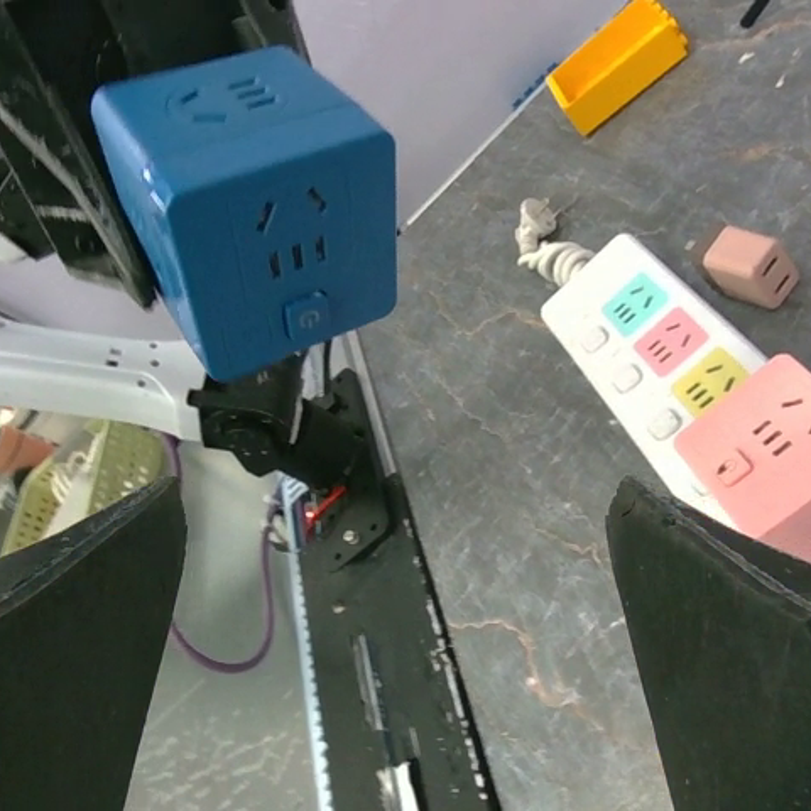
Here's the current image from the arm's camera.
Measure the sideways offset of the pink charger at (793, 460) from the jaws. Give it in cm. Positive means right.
14.7
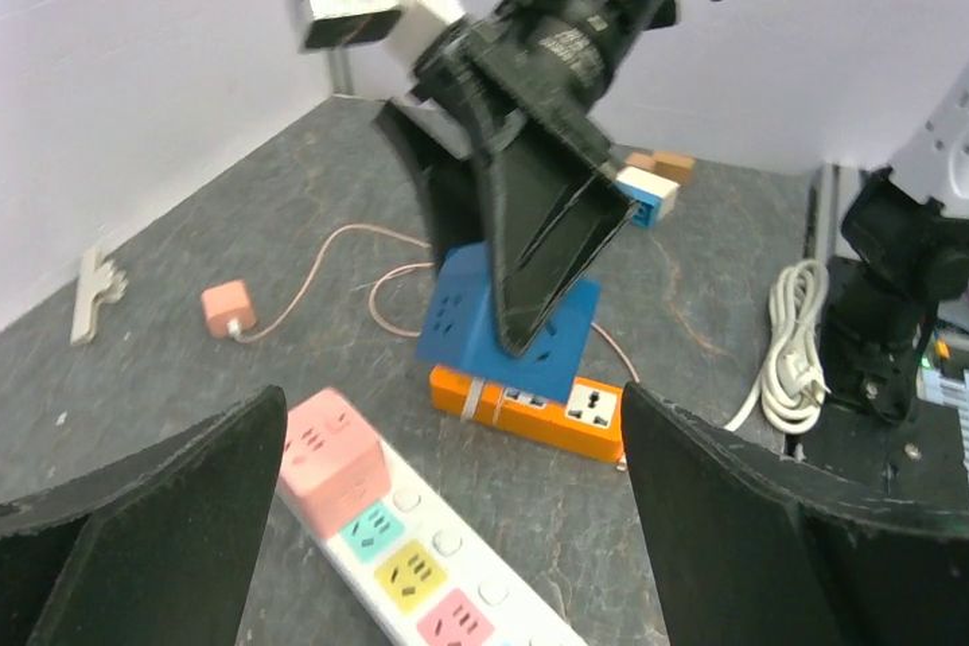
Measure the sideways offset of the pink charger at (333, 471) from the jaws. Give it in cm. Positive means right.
-7.2
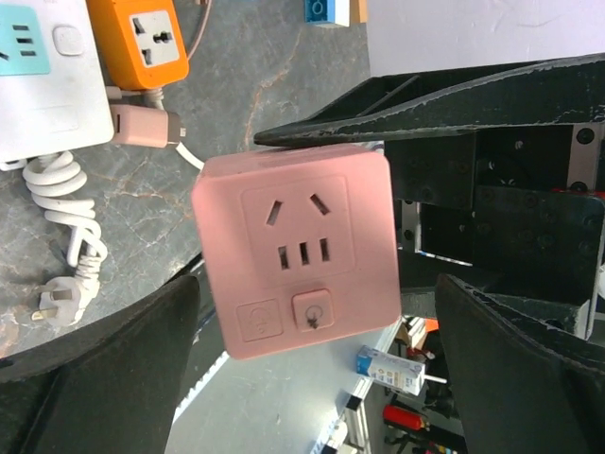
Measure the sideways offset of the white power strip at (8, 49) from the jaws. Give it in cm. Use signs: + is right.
-16.2
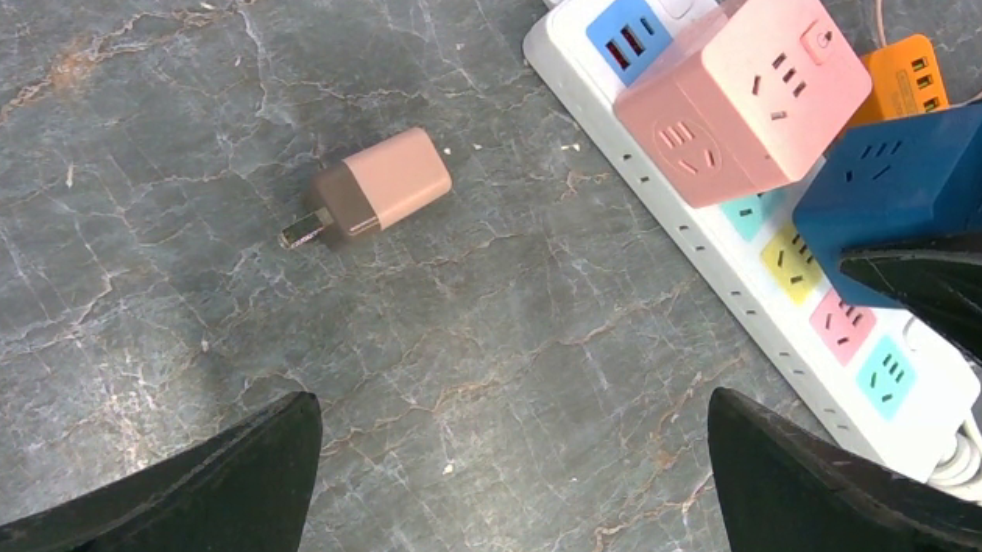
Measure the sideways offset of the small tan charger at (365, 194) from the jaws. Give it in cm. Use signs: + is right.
-5.0
